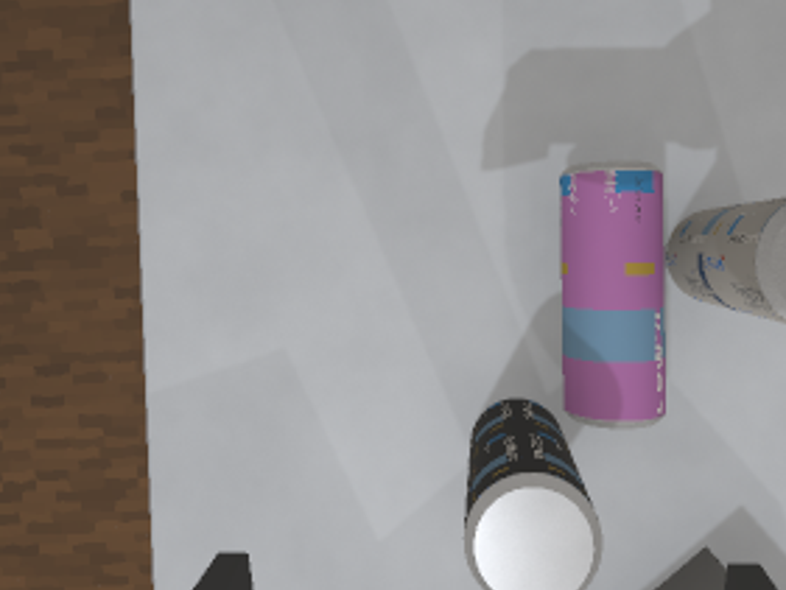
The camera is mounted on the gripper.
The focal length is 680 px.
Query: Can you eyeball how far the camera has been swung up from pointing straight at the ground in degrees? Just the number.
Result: 9
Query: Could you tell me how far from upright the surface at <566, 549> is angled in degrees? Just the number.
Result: 90
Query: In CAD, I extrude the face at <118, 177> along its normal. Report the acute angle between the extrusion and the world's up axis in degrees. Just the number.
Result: 0
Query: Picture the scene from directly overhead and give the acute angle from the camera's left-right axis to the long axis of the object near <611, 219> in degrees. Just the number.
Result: 89
